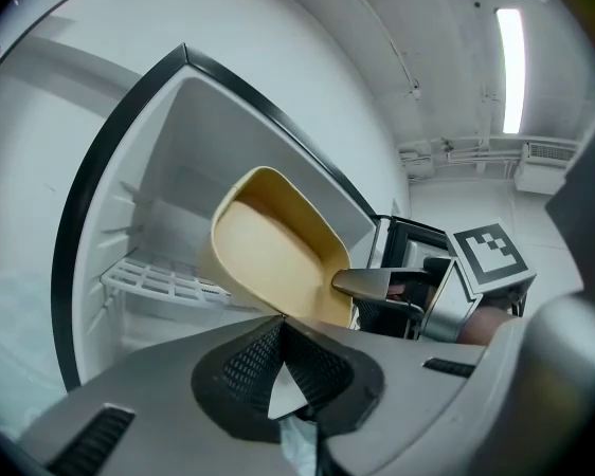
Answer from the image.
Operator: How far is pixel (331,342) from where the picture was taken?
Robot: Approximately 2.8 inches.
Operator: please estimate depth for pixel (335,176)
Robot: Approximately 8.2 inches.
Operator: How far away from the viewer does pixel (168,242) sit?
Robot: Approximately 9.7 inches.
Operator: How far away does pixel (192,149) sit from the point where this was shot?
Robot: Approximately 7.2 inches.
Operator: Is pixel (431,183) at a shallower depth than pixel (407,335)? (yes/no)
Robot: No.
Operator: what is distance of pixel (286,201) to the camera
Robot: Approximately 6.1 inches.
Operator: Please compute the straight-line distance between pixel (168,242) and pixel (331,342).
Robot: Approximately 12.3 inches.
